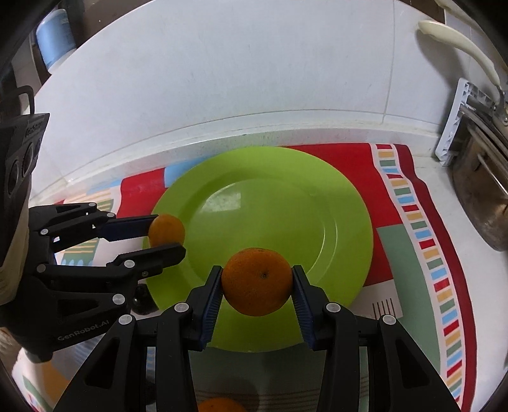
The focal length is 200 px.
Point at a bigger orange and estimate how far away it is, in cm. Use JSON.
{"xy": [256, 282], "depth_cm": 9.3}
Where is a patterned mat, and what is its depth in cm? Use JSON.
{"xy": [412, 238], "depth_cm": 15.6}
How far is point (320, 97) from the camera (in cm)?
19.3
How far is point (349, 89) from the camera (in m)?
0.181
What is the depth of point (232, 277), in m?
0.097
